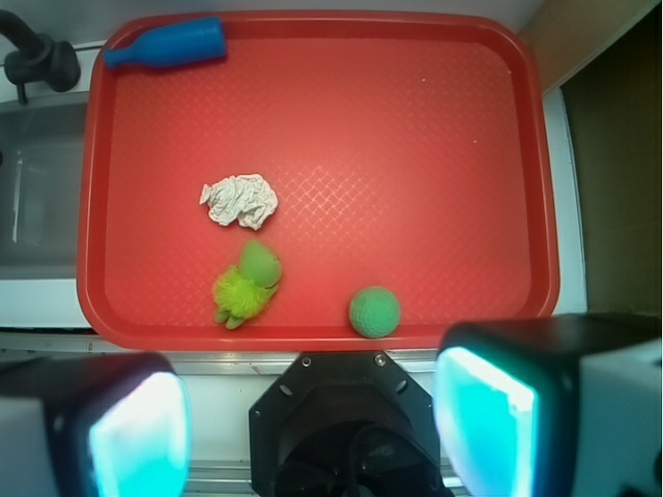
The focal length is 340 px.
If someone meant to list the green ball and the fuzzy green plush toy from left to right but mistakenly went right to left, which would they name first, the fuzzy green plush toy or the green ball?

the green ball

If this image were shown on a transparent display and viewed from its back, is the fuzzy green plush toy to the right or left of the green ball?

right

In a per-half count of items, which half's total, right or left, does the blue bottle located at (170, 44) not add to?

right

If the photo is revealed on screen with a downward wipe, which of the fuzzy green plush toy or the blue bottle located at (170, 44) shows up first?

the blue bottle

